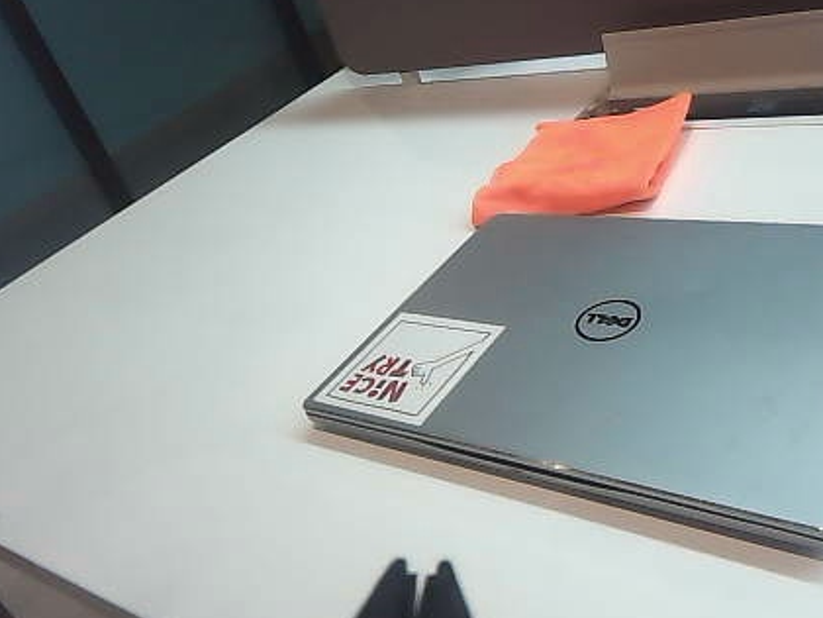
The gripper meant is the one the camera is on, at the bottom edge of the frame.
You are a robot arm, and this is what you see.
### Relative to my fingertips, how far to the side is the laptop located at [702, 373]? Roughly is fine. Write numbers in words.
ten centimetres to the right

### how much further forward from the gripper tips to the laptop
Roughly is fine. Write numbers in words.
thirty centimetres

